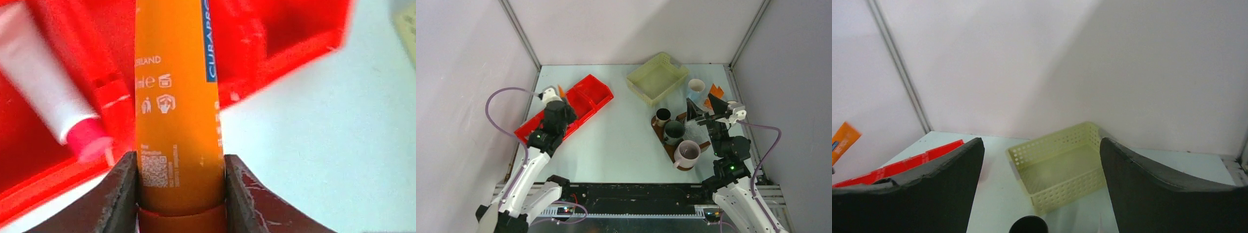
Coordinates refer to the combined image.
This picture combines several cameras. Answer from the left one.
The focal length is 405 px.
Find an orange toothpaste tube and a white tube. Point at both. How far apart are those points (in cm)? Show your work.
Orange toothpaste tube: at (173, 57), depth ≈ 12.2 cm
White tube: at (30, 66), depth ≈ 29.8 cm
Gap across the image ≈ 11.5 cm
Depth gap = 29.8 − 12.2 = 17.6 cm
Distance = √(gap across the image² + depth gap²) = √(11.5² + 17.6²) = 21.0 cm
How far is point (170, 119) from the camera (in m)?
0.12
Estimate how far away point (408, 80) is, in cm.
46.4
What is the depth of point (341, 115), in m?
0.42
